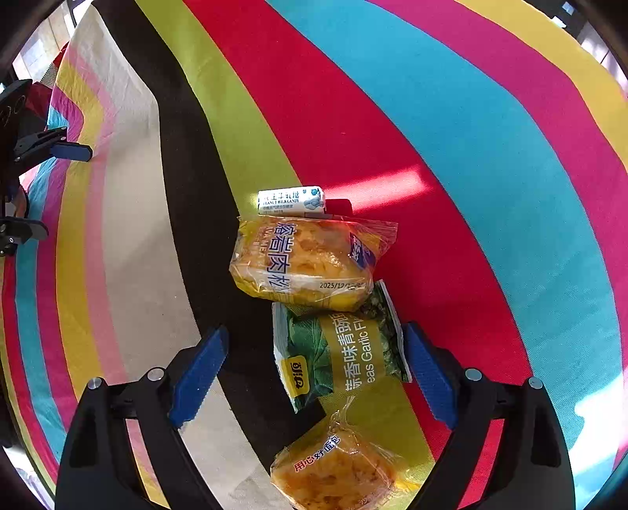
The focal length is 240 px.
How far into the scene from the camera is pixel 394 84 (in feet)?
0.365

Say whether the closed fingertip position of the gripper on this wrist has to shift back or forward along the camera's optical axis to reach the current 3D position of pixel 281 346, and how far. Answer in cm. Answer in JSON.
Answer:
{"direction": "back", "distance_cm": 2.8}

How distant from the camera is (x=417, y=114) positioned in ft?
0.353

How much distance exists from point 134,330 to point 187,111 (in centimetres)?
18.8

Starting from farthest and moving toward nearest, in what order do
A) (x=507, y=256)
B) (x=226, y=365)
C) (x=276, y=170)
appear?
1. (x=276, y=170)
2. (x=226, y=365)
3. (x=507, y=256)

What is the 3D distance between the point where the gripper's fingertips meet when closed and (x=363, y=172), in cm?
9.1

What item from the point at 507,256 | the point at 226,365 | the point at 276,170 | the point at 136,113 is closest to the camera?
the point at 507,256

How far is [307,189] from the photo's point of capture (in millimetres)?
120

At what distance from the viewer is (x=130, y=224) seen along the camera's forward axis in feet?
0.438

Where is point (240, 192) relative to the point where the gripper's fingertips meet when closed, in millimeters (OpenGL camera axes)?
(-49, 81, -17)

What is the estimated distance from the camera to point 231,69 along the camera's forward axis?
15.5 cm

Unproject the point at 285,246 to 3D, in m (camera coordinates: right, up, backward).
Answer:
(-0.012, 0.006, -0.095)

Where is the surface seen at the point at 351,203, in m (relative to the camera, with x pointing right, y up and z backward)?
(0.020, 0.032, -0.131)

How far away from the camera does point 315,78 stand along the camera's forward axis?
140mm

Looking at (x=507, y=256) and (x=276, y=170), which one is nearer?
(x=507, y=256)

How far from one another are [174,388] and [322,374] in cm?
6.2

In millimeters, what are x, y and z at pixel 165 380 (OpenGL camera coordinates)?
(-51, -41, -64)

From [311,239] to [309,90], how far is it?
4.88 inches

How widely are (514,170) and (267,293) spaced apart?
131 mm

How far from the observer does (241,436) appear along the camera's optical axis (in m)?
0.100

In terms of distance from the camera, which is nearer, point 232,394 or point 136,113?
point 232,394

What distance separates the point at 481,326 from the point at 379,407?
0.216ft

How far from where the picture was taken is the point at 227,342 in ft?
0.365

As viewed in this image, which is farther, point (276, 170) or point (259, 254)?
point (276, 170)

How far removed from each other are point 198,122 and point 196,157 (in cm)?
4.5

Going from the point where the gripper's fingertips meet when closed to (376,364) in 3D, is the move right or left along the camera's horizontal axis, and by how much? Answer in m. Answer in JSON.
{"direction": "right", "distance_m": 0.026}

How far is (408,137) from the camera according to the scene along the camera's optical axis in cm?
11.3
